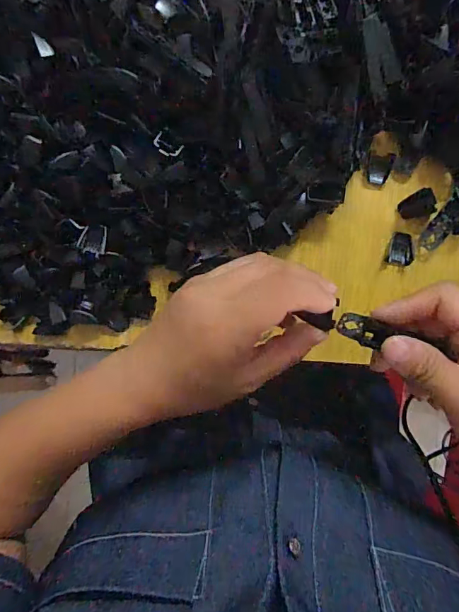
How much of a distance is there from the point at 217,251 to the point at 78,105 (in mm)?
137

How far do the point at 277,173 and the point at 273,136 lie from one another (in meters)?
0.025

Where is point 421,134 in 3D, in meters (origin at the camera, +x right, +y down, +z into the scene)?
(0.134, -0.120, 0.300)

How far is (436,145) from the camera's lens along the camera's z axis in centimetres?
30.0

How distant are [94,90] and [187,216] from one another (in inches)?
4.07

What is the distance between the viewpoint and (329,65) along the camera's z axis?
285 millimetres

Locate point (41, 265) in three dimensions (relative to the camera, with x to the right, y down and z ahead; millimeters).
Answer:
(-138, -30, 316)

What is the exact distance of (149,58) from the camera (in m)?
0.288

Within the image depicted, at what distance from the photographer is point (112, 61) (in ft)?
0.949

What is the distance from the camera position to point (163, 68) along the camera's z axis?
0.946 feet

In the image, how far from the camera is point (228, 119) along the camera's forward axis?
0.969 ft

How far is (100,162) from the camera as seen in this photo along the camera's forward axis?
0.978 feet

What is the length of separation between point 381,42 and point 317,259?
0.148 m

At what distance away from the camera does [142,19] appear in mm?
288

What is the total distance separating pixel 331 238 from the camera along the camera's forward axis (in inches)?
12.60

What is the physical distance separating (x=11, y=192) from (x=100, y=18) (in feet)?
0.437

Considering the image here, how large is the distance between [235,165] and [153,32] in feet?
0.336

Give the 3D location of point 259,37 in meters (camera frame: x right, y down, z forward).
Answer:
(0.020, -0.176, 0.282)
